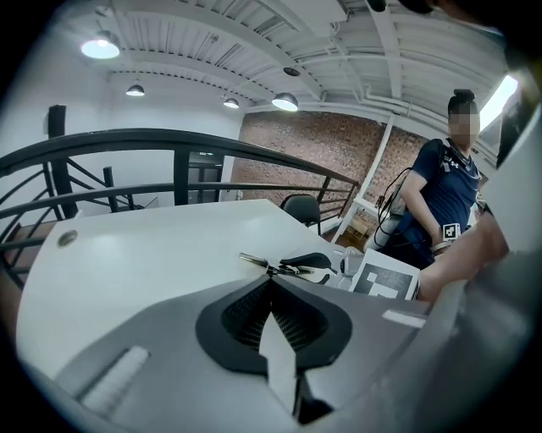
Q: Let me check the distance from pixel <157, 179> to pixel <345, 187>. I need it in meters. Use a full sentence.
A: The Euclidean distance from pixel <157, 179> to pixel <345, 187> measures 6.108 meters.
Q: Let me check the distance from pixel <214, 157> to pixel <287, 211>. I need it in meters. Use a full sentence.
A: The Euclidean distance from pixel <214, 157> to pixel <287, 211> measures 5.876 meters.
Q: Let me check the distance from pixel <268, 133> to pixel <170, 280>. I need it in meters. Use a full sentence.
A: The Euclidean distance from pixel <268, 133> to pixel <170, 280> measures 4.946 meters.
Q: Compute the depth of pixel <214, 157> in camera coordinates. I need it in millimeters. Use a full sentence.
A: The estimated depth of pixel <214, 157> from the camera is 5262 millimeters.
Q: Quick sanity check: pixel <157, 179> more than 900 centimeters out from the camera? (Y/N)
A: N
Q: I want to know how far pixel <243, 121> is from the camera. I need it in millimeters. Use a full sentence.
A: The camera sees pixel <243, 121> at a depth of 5080 millimeters.
